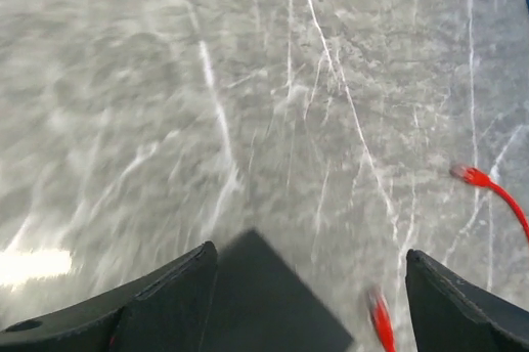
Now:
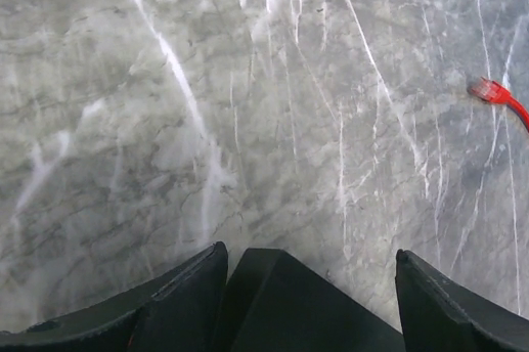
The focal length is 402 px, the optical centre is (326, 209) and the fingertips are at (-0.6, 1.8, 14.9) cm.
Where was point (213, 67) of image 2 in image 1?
[245, 124]
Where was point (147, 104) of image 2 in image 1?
[201, 137]
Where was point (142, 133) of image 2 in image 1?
[195, 151]
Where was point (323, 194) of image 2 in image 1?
[303, 214]
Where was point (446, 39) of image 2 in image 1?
[434, 132]
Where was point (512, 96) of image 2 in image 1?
[495, 183]
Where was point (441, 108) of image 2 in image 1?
[420, 180]
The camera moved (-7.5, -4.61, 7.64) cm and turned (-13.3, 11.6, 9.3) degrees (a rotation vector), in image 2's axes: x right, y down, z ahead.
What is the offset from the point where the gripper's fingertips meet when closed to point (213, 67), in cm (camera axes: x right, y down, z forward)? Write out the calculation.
In image 1: (245, 124)
Lens distortion: small
Without the rotation = (245, 124) rotated by (13.3, -11.6, -9.3) degrees = (121, 34)
Parallax in x = 121 - 213 = -92 px
Pixels from centre = 121 - 326 = -205 px
Depth = (focal length * move right - pixels from centre * move ahead) / parallax = (402 * (-7.5) - (-205) * 7.64) / (-92) = (-3015 - (-1566.2)) / (-92) = -1448.8 / (-92) = 15.7 cm
Right of the camera = (x - centre x) * depth / focal length = (213 - 326) * 15.7 / 402 = -4.4 cm
Down from the camera = (y - centre y) * depth / focal length = (67 - 209) * 15.7 / 402 = -5.5 cm
Offset = (right, down, depth) - fingertips = (-4.4, -5.5, 15.7) - (-0.6, 1.8, 14.9) = (-3.8, -7.3, 0.8) cm
Between the fingers? no
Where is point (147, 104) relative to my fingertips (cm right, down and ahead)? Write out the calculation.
In image 1: (201, 137)
Lens distortion: small
Without the rotation = (201, 137) rotated by (13.3, -11.6, -9.3) degrees = (71, 55)
Parallax in x = 71 - 147 = -76 px
Pixels from centre = 71 - 326 = -255 px
Depth = (focal length * move right - pixels from centre * move ahead) / parallax = (402 * (-7.5) - (-255) * 7.64) / (-76) = (-3015 - (-1948.2)) / (-76) = -1066.8 / (-76) = 14.0 cm
Right of the camera = (x - centre x) * depth / focal length = (147 - 326) * 14.0 / 402 = -6.2 cm
Down from the camera = (y - centre y) * depth / focal length = (104 - 209) * 14.0 / 402 = -3.7 cm
Offset = (right, down, depth) - fingertips = (-6.2, -3.7, 14.0) - (-0.6, 1.8, 14.9) = (-5.6, -5.5, -0.9) cm
Between the fingers? no
